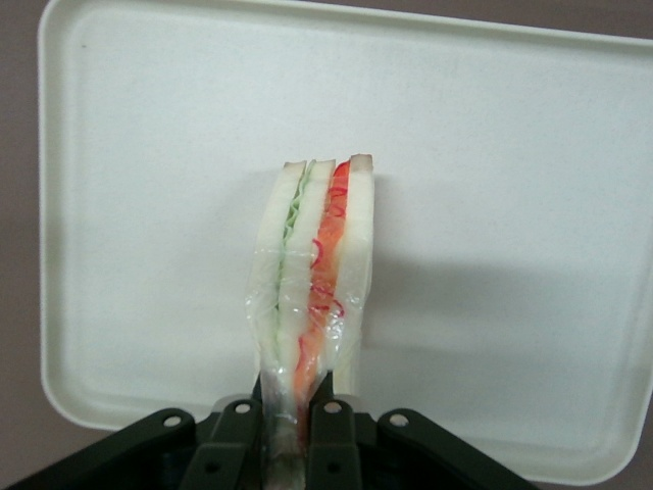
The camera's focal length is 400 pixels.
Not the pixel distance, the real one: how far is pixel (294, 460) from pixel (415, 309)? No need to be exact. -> Around 147 mm, point to point.
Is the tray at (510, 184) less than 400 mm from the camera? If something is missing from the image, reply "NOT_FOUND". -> Yes
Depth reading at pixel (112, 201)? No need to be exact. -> The camera is 243 mm from pixel (112, 201).
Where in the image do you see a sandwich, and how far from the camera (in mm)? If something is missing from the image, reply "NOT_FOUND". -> (314, 276), 141 mm
